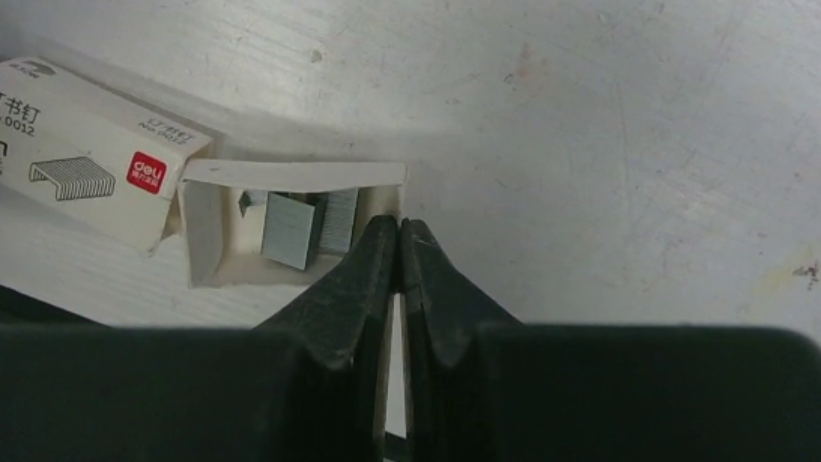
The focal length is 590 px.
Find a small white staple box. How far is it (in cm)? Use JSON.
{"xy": [83, 149], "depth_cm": 14.1}
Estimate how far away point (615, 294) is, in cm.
17.0
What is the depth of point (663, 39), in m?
0.14
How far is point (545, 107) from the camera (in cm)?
15.2
